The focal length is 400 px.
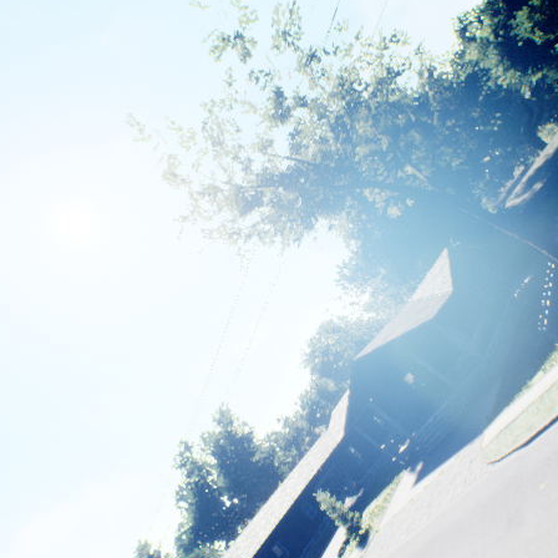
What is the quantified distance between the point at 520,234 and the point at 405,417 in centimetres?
1721

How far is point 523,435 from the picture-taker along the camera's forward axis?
12.1 m

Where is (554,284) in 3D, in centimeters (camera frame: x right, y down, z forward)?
(1354, 29, 1837)

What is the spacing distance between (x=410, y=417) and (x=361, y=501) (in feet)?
24.8

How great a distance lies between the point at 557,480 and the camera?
893 centimetres

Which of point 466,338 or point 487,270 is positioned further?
point 487,270

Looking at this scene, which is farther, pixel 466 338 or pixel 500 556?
pixel 466 338

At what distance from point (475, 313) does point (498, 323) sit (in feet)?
4.89

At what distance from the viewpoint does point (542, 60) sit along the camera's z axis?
156 feet

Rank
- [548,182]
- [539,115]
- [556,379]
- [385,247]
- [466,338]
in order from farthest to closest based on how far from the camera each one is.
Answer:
1. [539,115]
2. [548,182]
3. [385,247]
4. [466,338]
5. [556,379]

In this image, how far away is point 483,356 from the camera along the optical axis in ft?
66.8

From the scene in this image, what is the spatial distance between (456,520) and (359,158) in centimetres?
1940

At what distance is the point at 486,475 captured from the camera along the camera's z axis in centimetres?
1290

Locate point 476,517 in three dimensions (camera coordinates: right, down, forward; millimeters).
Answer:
(6020, 7209, 11481)

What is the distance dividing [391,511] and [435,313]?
1131cm

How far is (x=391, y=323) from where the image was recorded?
27.9 meters

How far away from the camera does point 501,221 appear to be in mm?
17610

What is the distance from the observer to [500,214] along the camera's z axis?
44.1 m

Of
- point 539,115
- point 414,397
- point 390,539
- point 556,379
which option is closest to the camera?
point 556,379

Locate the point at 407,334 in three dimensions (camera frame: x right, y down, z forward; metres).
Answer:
(7.57, 3.22, 22.41)

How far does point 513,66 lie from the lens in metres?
49.9

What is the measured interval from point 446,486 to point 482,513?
4.80 m

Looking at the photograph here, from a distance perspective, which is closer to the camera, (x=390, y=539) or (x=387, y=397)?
(x=390, y=539)
